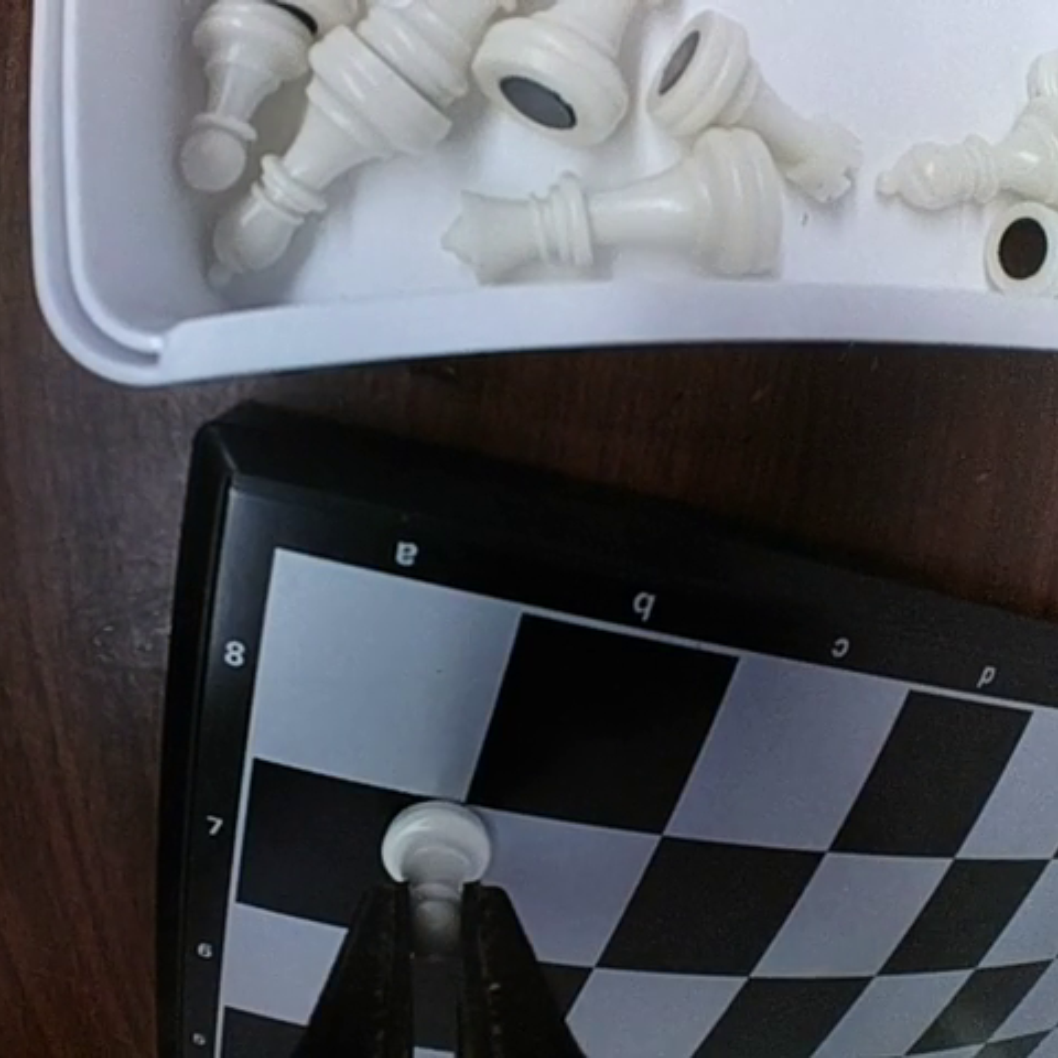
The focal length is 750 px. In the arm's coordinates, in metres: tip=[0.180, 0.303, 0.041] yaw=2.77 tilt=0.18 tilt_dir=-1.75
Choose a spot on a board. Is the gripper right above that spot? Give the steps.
Board: pixel (794, 799)
Where the gripper would land: (434, 924)
Gap right in the image ~ 0.056 m
Gap up in the image ~ 0.008 m
Image right, in the arm's axes = (cos(yaw), sin(yaw)) = (cos(2.77), sin(2.77)) = (-0.932, 0.363)
Image up, in the arm's axes = (-sin(yaw), cos(yaw)) = (-0.363, -0.932)
Move = gap right * image right + gap up * image up = 0.056 * (-0.932, 0.363) + 0.008 * (-0.363, -0.932) = (-0.055, 0.013) m
Goal = tip + move = (0.180, 0.303) + (-0.055, 0.013) = (0.125, 0.316) m
Length of the move = sqrt((-0.055)**2 + 0.013**2) = 0.057 m
Lined up (within 0.02 m)? 0.057 >= 0.02, so no
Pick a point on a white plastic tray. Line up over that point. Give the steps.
White plastic tray: pixel (907, 71)
Where the gripper would land: (434, 924)
Gap right in the image ~ 0.074 m
Gap up in the image ~ 0.120 m
Image right, in the arm's axes = (cos(yaw), sin(yaw)) = (cos(2.77), sin(2.77)) = (-0.932, 0.363)
Image up, in the arm's axes = (-sin(yaw), cos(yaw)) = (-0.363, -0.932)
Move = gap right * image right + gap up * image up = 0.074 * (-0.932, 0.363) + 0.120 * (-0.363, -0.932) = (-0.113, -0.085) m
Goal = tip + move = (0.180, 0.303) + (-0.113, -0.085) = (0.067, 0.218) m
Length of the move = sqrt((-0.113)**2 + (-0.085)**2) = 0.141 m
Lined up before moving (within 0.02 m)? 0.141 >= 0.02, so no
